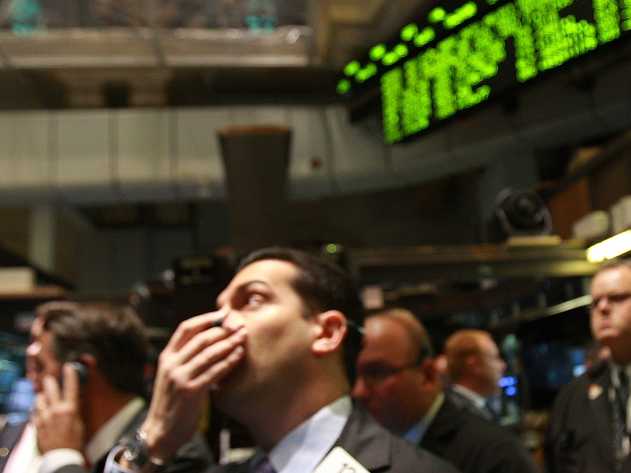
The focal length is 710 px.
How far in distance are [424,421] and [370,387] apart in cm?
25

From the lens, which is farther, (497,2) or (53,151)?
(53,151)

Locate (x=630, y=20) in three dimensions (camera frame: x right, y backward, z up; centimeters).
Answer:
(179, -396, 122)

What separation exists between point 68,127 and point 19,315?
305 cm

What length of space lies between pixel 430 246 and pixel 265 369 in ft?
24.1

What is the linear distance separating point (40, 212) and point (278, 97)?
3.16m

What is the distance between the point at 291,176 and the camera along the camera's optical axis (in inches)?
317

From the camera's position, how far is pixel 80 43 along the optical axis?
25.3 ft

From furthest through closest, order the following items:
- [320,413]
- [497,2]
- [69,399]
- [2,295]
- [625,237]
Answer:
[2,295] → [497,2] → [625,237] → [69,399] → [320,413]

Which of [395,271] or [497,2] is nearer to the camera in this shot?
[395,271]

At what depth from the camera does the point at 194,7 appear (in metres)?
7.31

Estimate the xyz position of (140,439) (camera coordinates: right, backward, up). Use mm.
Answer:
(-378, -1575, -446)

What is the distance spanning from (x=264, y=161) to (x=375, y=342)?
86cm

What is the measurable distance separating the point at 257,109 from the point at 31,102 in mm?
3036

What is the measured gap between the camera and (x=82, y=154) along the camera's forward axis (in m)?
8.41

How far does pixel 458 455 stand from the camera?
2387mm

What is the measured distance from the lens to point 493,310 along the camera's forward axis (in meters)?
3.71

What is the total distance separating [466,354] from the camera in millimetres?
3463

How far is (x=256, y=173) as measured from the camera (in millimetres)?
2892

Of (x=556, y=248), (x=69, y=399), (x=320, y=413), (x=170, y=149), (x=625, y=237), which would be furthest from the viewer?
(x=170, y=149)

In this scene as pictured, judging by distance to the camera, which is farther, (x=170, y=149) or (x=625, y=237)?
(x=170, y=149)

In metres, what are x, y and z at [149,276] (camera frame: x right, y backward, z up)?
(-2.33, -10.38, -0.58)

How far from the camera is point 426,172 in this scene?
775 cm
